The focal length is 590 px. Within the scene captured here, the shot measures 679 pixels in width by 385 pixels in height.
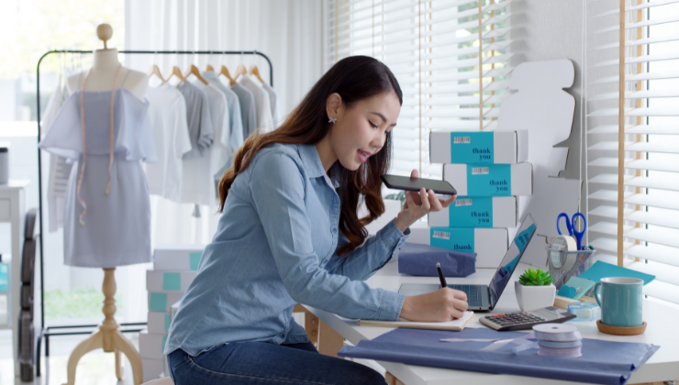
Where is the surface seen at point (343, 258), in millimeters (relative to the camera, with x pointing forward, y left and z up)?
(1512, -11, -170)

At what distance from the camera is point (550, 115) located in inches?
70.0

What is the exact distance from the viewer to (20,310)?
2.75 metres

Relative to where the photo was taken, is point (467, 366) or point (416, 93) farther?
point (416, 93)

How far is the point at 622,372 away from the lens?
0.90 metres

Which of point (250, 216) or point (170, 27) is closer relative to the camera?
point (250, 216)

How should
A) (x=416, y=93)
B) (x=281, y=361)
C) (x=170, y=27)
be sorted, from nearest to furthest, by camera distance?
(x=281, y=361)
(x=416, y=93)
(x=170, y=27)

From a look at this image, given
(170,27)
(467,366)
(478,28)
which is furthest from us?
(170,27)

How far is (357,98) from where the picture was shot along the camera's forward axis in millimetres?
1313

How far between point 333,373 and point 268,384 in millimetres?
126

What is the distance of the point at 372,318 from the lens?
118 cm

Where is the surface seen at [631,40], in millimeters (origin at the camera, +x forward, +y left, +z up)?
(1543, -762, 396)

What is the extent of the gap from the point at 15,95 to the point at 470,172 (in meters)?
3.02

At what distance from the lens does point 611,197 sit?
1.61 m

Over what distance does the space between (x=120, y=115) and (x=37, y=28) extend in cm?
163

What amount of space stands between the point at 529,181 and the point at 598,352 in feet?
2.62

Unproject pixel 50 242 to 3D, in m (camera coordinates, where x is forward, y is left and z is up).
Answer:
(3.62, 1.77, -0.31)

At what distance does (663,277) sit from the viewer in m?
1.47

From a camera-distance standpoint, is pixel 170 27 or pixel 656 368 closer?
pixel 656 368

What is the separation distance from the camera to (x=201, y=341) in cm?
119

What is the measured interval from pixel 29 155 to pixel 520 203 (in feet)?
9.74

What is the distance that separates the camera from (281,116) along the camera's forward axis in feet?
11.2

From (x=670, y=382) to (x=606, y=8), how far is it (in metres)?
0.97
